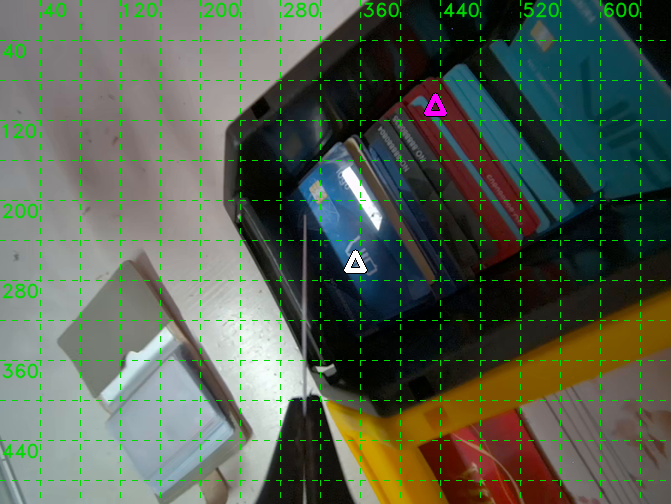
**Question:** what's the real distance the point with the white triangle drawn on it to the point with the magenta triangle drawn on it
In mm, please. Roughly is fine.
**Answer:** Between the point with the white triangle drawn on it and the point with the magenta triangle drawn on it, the distance is 87 millimeters.

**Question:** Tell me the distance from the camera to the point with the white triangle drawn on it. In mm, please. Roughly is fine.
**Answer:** The photo places the point with the white triangle drawn on it at a depth of 160 millimeters.

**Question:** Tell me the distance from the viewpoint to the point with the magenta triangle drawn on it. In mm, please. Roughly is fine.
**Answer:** The distance between the lens and the point with the magenta triangle drawn on it is 151 millimeters.

